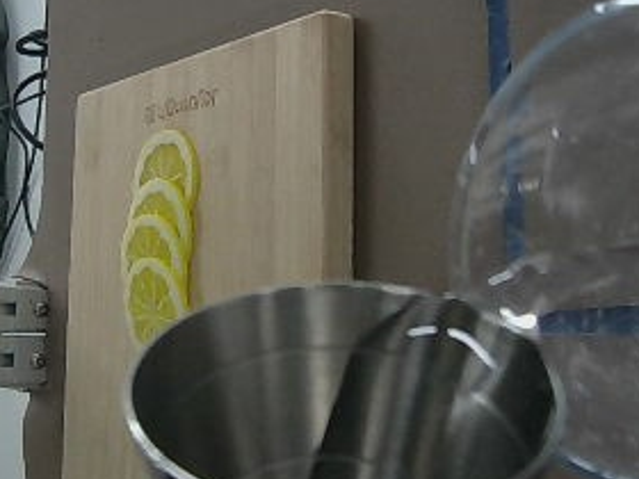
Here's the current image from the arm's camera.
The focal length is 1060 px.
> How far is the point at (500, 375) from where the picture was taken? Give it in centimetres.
Approximately 16.5cm.
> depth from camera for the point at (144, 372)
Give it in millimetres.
Looks like 167mm.
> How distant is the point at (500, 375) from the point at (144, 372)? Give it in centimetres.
Roughly 5.5cm in a straight line.
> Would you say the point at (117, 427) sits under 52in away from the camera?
Yep.
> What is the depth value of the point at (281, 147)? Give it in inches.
About 19.1in from the camera.
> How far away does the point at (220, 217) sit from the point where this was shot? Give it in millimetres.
Roughly 521mm from the viewpoint.
